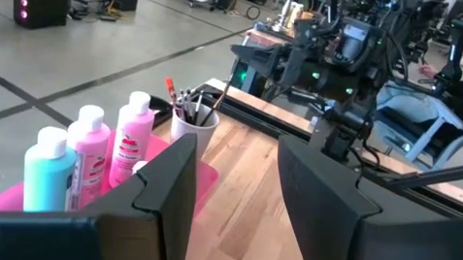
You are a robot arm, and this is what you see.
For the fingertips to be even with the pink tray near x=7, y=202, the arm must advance 191 millimetres.
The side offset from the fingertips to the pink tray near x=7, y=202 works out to 238 millimetres to the left.
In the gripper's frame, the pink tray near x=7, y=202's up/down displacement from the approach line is 172 millimetres down.
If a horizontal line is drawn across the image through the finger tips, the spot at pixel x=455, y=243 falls below it.
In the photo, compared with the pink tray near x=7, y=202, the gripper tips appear higher.
